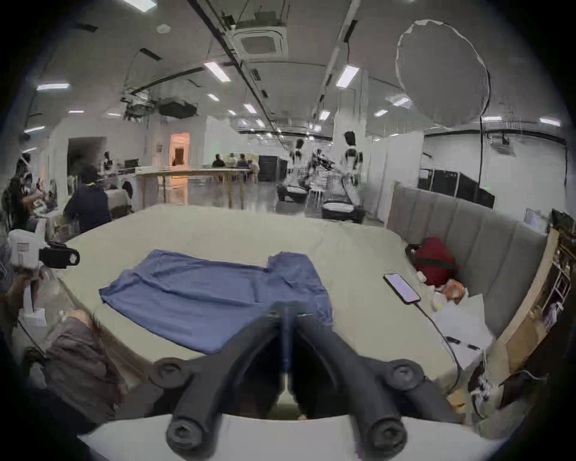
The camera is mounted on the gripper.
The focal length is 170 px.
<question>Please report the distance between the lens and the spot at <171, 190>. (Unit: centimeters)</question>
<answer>511.7</answer>
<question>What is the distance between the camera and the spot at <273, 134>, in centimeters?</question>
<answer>787.7</answer>
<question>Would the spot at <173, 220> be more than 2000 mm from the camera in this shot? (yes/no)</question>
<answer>no</answer>
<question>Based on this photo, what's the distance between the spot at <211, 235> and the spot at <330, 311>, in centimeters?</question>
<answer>63.4</answer>
